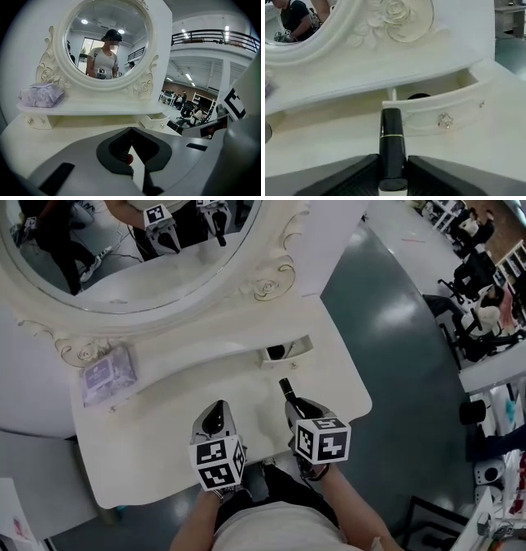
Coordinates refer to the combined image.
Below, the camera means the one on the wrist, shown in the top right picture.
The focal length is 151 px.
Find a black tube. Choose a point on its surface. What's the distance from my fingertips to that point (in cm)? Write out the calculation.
Where the fingertips would meet: at (385, 151), depth ≈ 10.7 cm
Black tube: at (391, 129), depth ≈ 12.2 cm
Forward = object depth − fingertip depth = 12.2 − 10.7 = 1.5 cm
Right of the fingertips ≈ 0.4 cm
Down from the fingertips ≈ -1.3 cm
Distance = √(forward² + right² + down²) = √(1.5² + 0.4² + (-1.3)²) = 2.0 cm
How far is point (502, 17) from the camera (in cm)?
271.4
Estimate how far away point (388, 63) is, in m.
0.33
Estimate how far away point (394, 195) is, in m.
0.17
